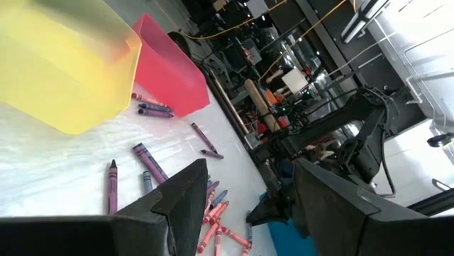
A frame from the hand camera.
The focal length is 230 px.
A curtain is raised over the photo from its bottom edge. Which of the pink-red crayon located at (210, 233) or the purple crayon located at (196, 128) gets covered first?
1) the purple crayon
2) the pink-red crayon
2

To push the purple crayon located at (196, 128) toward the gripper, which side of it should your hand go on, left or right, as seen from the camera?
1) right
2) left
2

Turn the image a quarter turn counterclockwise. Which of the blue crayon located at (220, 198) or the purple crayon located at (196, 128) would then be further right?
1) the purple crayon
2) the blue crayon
2

